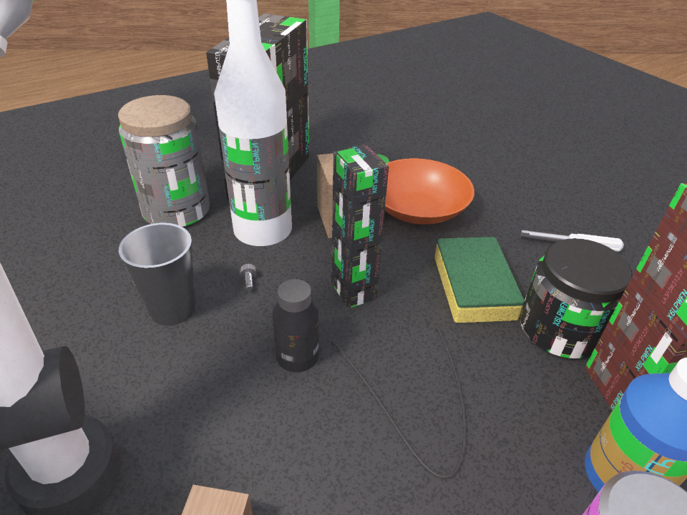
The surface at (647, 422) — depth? The camera is 382 mm from the surface at (647, 422).
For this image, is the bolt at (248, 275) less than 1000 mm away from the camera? Yes.
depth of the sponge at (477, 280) Depth: 592 mm.
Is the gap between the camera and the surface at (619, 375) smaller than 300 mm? No.
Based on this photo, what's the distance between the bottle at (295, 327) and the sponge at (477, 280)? 221 mm
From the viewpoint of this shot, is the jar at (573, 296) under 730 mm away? Yes.
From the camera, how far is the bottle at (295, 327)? 488 mm from the camera.
